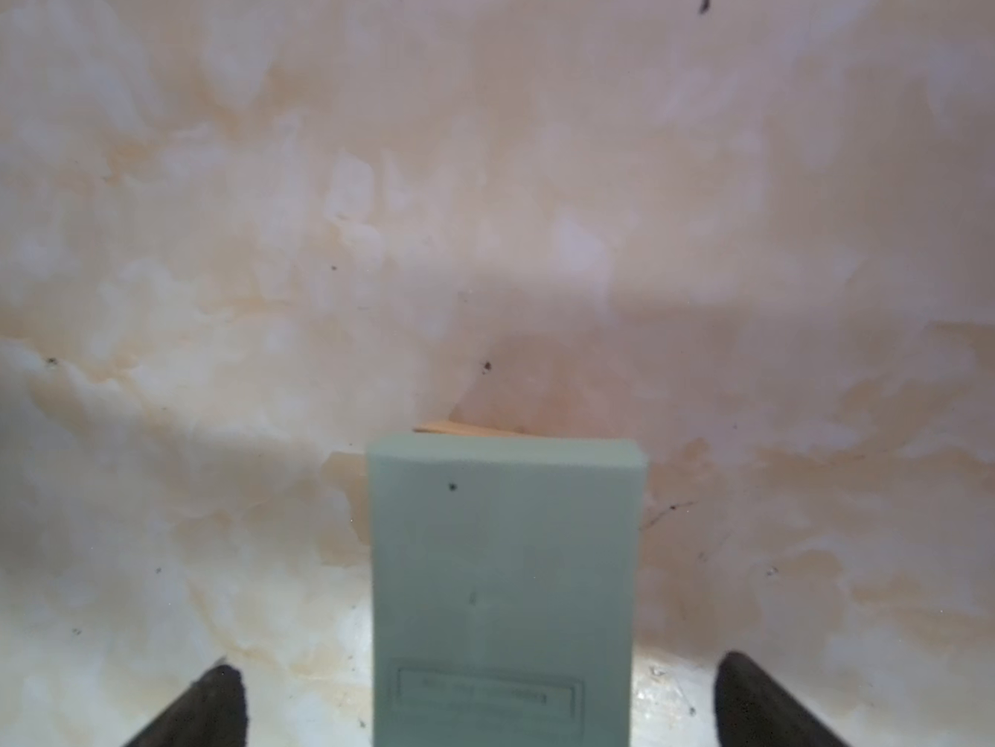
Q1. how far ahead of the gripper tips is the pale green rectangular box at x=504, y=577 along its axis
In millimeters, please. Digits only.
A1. 5

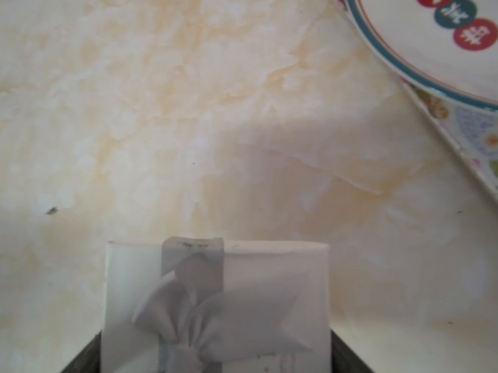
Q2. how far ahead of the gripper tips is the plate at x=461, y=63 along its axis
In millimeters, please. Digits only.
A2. 84

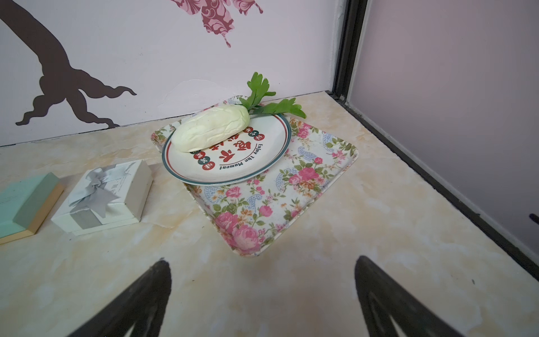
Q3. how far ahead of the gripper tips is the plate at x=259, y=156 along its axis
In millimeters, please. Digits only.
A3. 201

